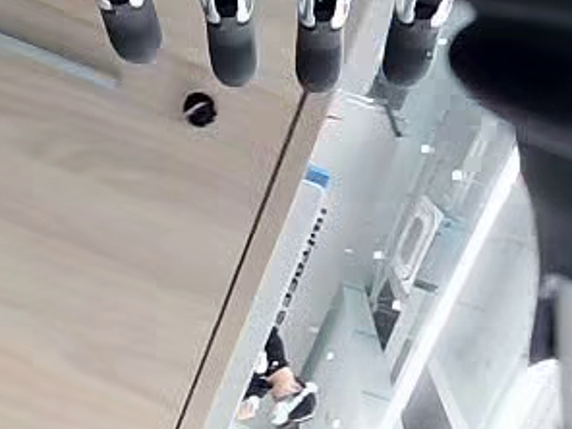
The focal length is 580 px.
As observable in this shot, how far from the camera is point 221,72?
19.6 centimetres

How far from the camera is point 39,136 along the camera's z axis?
41.2 cm

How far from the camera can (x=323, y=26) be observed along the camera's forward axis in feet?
0.55

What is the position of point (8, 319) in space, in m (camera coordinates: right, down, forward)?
(-0.210, 0.079, 0.457)

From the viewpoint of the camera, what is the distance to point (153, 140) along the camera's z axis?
0.41m

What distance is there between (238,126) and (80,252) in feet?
0.50

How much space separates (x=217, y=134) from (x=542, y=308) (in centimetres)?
35.1

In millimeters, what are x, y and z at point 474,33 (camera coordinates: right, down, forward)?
(20, -20, 62)

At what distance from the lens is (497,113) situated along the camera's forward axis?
0.205 feet

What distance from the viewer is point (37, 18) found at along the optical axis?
38.8 centimetres

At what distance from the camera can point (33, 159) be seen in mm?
417

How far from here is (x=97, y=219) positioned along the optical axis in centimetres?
43.0

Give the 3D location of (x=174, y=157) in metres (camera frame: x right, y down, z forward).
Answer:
(-0.078, -0.042, 0.415)

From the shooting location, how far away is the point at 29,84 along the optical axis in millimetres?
401

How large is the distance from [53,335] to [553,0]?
470 millimetres
